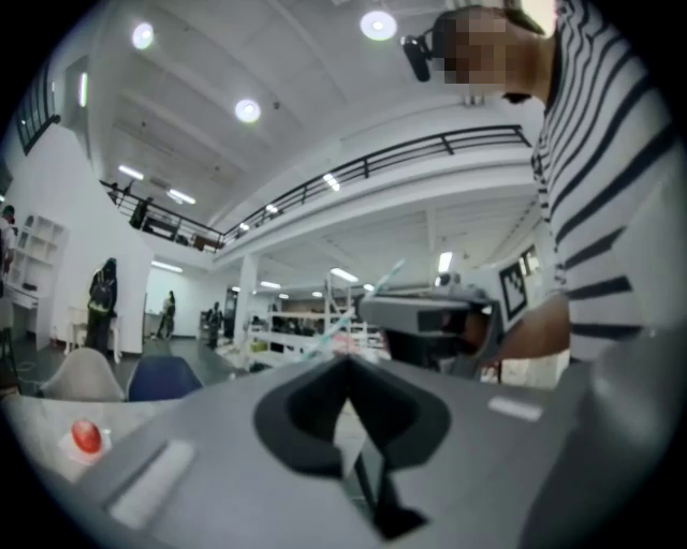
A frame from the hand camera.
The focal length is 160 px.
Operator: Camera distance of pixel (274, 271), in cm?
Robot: Close to 469.3 centimetres.
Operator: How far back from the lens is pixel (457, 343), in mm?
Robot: The depth is 148 millimetres.
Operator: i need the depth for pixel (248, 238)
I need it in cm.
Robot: Somewhere near 325.8 centimetres.
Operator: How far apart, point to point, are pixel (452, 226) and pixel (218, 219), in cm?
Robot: Somewhere around 686.7 centimetres.
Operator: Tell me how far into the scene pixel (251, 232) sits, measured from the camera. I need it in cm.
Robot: Maybe 326.3 centimetres.
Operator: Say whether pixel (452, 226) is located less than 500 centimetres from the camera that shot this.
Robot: Yes
